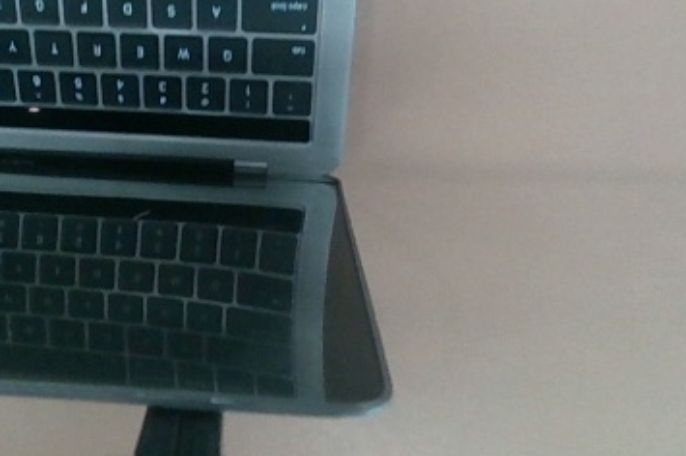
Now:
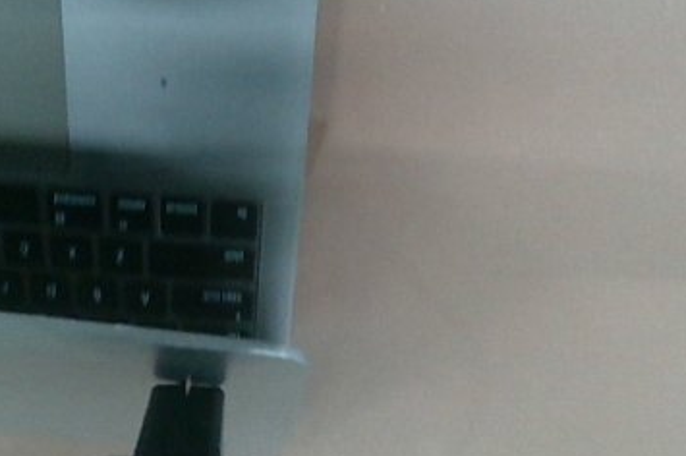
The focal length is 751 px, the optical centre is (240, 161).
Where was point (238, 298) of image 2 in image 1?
[304, 8]
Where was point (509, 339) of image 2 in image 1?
[558, 49]
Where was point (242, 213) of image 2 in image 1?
out of view
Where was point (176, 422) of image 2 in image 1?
on the gripper
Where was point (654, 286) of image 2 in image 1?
out of view
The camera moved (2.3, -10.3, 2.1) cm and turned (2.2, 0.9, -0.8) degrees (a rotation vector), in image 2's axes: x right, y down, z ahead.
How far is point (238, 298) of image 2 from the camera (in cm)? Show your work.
Match in image 1: (304, 8)
Lens distortion: small
Without the rotation = (304, 8) rotated by (-2.2, -0.9, 0.8) degrees = (294, 39)
Parallax in y = 39 - 298 = -259 px
Pixels from centre = 39 - 161 = -122 px
Depth = (focal length · move down - pixels from centre · move ahead) / parallax = (751 · (-10.3) - (-122) · 2.1) / (-259) = (-7735.3 - (-256.2)) / (-259) = -7479.1 / (-259) = 28.9 cm
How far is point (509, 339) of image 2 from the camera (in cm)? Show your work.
Match in image 1: (558, 49)
Lens distortion: small
Without the rotation = (558, 49) rotated by (-2.2, -0.9, 0.8) degrees = (544, 83)
Parallax in y = 83 - 339 = -256 px
Pixels from centre = 83 - 161 = -78 px
Depth = (focal length · move down - pixels from centre · move ahead) / parallax = (751 · (-10.3) - (-78) · 2.1) / (-256) = (-7735.3 - (-163.8)) / (-256) = -7571.5 / (-256) = 29.6 cm
